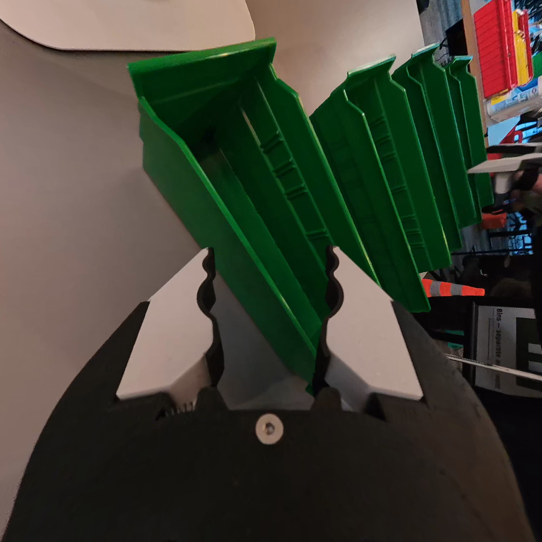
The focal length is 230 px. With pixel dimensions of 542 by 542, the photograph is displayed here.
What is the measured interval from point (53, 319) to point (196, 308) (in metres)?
0.15

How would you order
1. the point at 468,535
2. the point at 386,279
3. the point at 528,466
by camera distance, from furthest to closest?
the point at 528,466 > the point at 386,279 > the point at 468,535

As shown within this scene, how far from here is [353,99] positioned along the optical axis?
290 millimetres

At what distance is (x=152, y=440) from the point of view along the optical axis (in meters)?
0.05

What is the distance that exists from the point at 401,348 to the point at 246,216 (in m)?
0.21

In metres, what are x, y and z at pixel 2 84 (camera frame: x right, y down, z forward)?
(-0.176, -0.123, 0.149)

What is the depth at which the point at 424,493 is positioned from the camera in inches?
1.60

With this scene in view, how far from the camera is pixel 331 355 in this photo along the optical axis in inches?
2.70

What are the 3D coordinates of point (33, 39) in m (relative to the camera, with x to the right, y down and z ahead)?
(-0.163, -0.159, 0.156)

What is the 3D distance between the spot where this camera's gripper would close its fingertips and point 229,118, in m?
0.14

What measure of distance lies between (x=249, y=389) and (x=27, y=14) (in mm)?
351

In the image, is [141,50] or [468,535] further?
[141,50]

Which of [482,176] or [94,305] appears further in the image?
[482,176]

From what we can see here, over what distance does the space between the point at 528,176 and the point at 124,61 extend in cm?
58.0

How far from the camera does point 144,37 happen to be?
0.641 ft

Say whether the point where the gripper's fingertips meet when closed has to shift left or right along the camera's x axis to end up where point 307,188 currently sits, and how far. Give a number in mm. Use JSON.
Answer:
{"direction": "right", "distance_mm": 33}

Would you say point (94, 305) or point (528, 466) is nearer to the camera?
point (94, 305)

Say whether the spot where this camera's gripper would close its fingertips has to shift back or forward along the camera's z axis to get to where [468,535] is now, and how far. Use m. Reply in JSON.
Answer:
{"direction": "back", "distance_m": 0.115}

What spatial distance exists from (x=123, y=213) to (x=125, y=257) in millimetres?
36

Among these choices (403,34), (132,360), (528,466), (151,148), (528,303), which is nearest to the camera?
(132,360)

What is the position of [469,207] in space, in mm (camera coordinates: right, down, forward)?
(353, -113, 405)

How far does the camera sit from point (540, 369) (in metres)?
0.47

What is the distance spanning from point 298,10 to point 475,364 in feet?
2.46

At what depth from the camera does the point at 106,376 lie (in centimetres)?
6.4

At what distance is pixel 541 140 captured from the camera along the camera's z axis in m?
1.83

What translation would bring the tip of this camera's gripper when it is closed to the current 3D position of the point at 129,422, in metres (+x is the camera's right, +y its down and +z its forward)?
(-0.033, 0.051, -0.098)

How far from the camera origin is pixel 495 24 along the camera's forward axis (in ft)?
3.62
